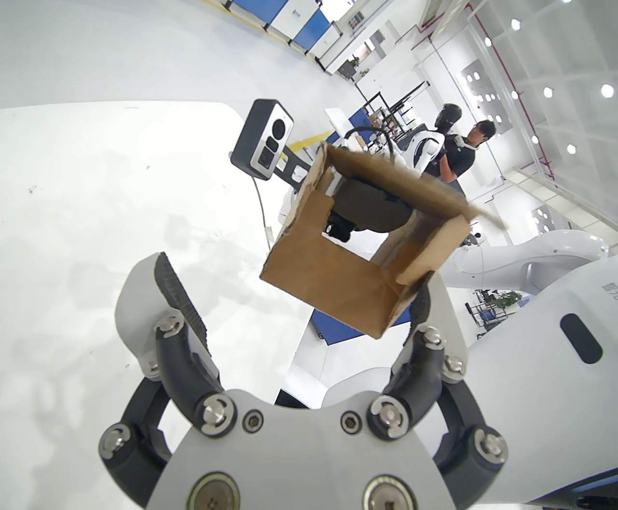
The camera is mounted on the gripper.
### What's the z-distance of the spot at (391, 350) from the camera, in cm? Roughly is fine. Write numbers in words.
two hundred thirty-four centimetres

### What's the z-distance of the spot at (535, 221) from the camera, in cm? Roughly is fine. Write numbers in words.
five hundred forty-seven centimetres

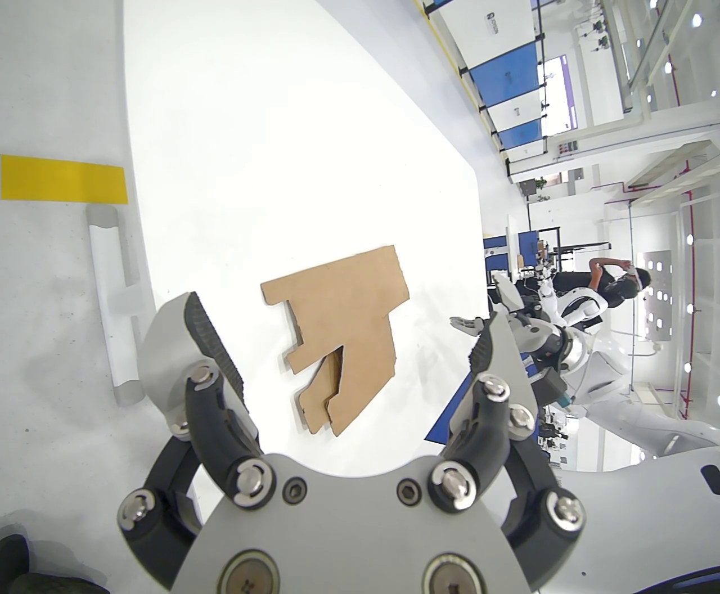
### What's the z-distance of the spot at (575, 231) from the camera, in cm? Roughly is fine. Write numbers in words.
six hundred three centimetres

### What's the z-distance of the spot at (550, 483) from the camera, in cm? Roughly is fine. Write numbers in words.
seven centimetres

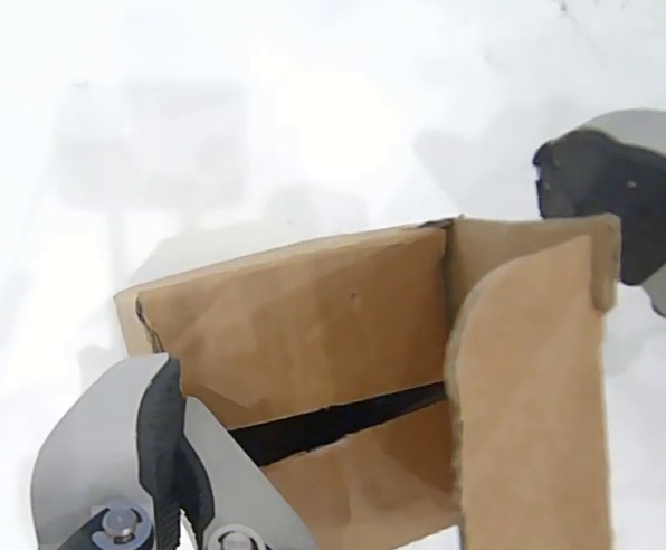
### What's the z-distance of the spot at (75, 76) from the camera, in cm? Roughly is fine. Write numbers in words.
nineteen centimetres

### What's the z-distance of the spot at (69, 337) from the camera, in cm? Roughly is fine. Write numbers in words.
nineteen centimetres

